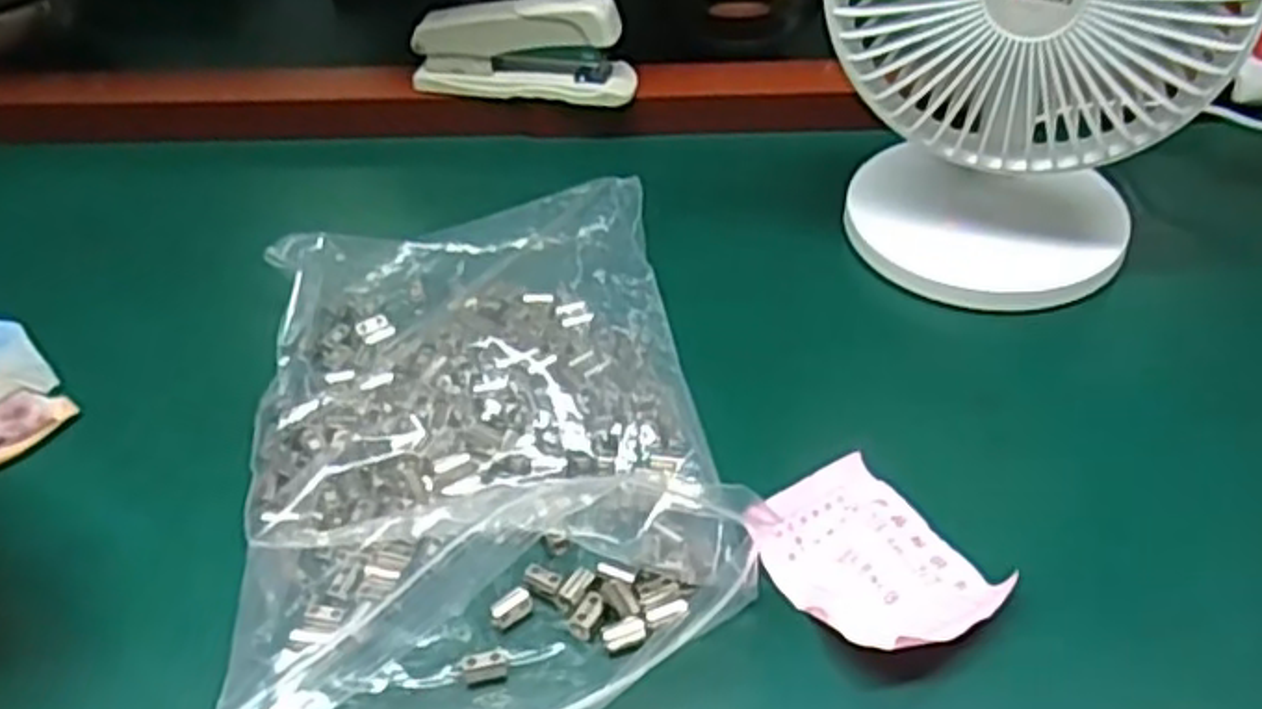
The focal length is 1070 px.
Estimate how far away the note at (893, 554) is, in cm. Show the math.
Endpoints: (777, 492), (962, 634)
Real size ~ 8.4 cm
Apparent size = sqrt((962 - 777)**2 + (634 - 492)**2) = 233 px
Distance from the camera = focal length * real size / apparent size = 1070 * 8.4 / 233 = 38.6 cm
